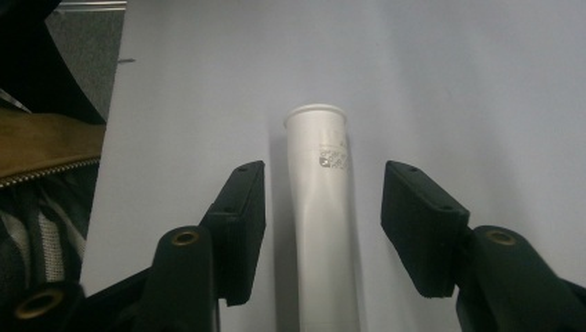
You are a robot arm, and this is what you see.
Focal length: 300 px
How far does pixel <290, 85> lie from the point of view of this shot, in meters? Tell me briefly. The camera sees pixel <290, 85> at a depth of 0.152 meters.
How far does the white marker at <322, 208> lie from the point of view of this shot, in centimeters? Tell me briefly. Along the camera's viewing axis, the white marker at <322, 208> is 10.7 centimeters out.
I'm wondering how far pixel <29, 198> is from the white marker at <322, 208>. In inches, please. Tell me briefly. The actual distance between the white marker at <322, 208> and pixel <29, 198> is close to 7.1 inches.
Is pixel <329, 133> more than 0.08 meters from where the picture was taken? yes
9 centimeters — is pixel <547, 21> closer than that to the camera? no
